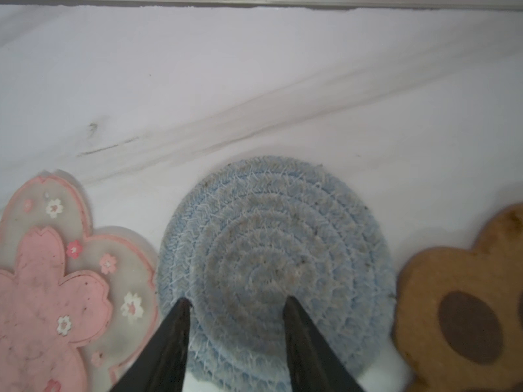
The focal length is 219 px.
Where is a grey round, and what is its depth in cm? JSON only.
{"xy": [270, 258], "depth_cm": 10.3}
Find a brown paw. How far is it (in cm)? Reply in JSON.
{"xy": [478, 305], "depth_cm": 8.4}
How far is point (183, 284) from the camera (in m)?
0.110
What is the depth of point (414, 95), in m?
0.101
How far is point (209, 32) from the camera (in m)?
0.127
